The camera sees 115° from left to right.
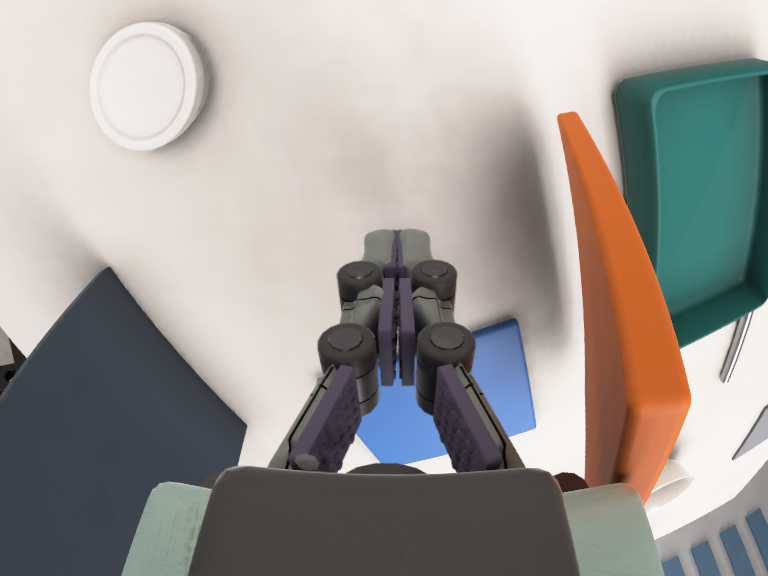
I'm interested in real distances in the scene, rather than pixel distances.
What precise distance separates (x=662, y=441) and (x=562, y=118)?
12.1 centimetres

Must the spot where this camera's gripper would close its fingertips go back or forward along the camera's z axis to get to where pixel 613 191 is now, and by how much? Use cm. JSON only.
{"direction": "back", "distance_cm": 6.7}

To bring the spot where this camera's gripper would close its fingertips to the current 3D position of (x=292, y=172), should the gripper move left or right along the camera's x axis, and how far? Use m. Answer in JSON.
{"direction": "left", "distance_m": 0.050}

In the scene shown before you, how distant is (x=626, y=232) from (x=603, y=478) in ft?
0.165

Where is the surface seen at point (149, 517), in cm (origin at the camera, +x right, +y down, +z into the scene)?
(-3.5, 3.4, 4.2)

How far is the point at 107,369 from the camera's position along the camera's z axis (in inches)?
6.98

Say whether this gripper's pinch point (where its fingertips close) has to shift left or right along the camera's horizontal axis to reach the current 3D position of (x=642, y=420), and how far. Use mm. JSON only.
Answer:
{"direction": "right", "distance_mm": 27}

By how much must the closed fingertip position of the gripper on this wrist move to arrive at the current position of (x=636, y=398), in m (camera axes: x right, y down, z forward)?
(0.025, 0.018, -0.102)

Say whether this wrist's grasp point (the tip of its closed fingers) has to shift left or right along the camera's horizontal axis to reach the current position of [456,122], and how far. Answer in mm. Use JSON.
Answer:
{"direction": "right", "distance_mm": 29}

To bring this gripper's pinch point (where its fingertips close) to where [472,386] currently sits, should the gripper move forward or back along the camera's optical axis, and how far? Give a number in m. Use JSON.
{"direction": "back", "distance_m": 0.058}

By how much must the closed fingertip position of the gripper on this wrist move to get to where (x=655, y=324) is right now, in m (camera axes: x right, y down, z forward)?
(0.033, 0.009, -0.096)

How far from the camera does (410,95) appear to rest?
158 millimetres

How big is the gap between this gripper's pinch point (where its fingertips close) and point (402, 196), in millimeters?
62

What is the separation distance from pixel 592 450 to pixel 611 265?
9.0 cm

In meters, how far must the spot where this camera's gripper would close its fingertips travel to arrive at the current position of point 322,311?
0.097

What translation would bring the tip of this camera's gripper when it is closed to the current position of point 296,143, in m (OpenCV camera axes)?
(-0.046, -0.064, 0.029)

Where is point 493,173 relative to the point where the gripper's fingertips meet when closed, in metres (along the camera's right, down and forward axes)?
(0.049, -0.053, 0.039)

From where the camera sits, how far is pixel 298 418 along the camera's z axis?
0.273ft

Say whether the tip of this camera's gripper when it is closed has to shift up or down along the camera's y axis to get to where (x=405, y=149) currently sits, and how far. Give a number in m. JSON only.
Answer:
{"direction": "up", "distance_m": 0.061}

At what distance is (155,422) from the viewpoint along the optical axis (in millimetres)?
199
